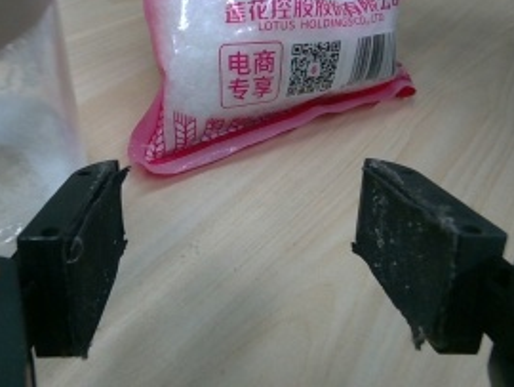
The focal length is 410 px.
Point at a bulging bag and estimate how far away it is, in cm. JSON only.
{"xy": [273, 0], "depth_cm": 16.0}
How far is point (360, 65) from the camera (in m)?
0.173
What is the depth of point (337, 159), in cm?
17.4
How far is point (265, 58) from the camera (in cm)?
16.1
